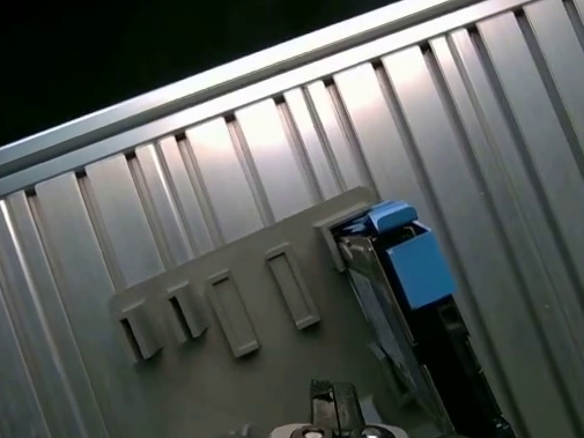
(1) What is the depth separation between the holder plate at x=268, y=375 and the point at x=81, y=76, the farther of the two?
a: 0.794 metres b: 1.195 metres
Solution: a: 0.794 metres
(2) From this vantage point, how far off is the point at x=371, y=237?
a: 0.192 metres b: 0.088 metres
Solution: a: 0.192 metres
(3) between the point at x=57, y=82 and the point at x=122, y=331 which is further from camera
a: the point at x=122, y=331 b: the point at x=57, y=82
Solution: b: the point at x=57, y=82
(4) What's the z-distance of the disk at x=412, y=297 from the camera?
a: 0.181 metres b: 0.371 metres c: 0.760 metres
Solution: a: 0.181 metres
(5) What distance is the point at x=483, y=353 from the camera at?
a: 0.336 metres b: 0.238 metres
Solution: a: 0.336 metres
(6) Need depth of the point at x=324, y=2 from the camera.
a: 1.116 metres b: 0.633 metres c: 0.359 metres d: 1.968 metres
Solution: a: 1.116 metres
